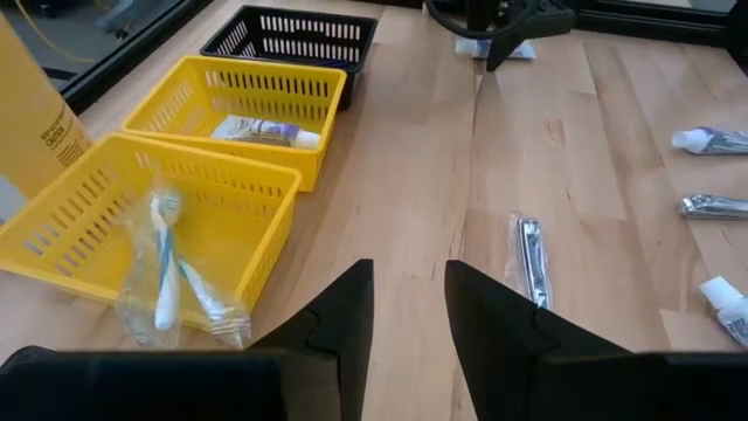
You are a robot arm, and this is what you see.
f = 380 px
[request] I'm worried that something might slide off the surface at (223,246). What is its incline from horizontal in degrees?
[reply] 1 degree
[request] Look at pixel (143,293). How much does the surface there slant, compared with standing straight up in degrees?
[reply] 84 degrees
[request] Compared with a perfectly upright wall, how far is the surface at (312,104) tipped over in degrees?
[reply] 13 degrees
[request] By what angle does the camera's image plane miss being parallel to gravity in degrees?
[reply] 50 degrees
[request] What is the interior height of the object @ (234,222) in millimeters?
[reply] 54 mm
